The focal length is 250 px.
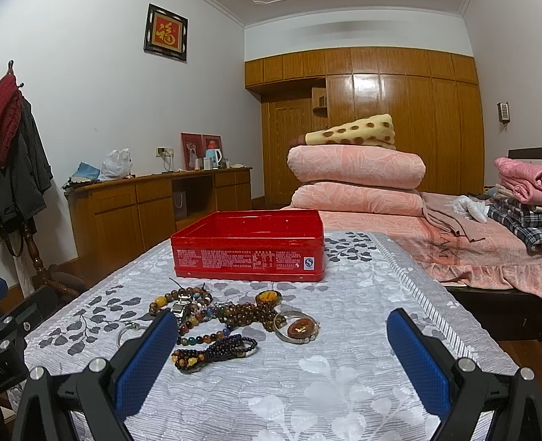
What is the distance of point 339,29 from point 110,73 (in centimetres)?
315.2

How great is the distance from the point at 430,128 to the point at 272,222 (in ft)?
10.863

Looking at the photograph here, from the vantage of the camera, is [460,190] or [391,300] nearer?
[391,300]

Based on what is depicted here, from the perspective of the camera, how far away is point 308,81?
3.457 m

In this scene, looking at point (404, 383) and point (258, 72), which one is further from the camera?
point (258, 72)

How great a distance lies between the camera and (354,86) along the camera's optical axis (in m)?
3.074

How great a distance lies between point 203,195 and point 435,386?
2638 mm

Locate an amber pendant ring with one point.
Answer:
(301, 328)

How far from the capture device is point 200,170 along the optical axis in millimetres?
2317

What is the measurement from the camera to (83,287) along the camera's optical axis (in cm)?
133.0

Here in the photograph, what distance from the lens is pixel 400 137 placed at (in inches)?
117.50

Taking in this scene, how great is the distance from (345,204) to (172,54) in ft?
8.547

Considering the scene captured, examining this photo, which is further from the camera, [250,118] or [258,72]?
[250,118]

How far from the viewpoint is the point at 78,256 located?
1.593m

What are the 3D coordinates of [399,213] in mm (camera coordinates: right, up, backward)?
(575, 39, -1037)

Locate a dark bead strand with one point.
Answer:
[216, 351]

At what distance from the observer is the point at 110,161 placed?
155.3 cm

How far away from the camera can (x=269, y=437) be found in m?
0.122

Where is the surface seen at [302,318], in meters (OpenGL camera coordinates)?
(0.033, -0.104, -0.255)
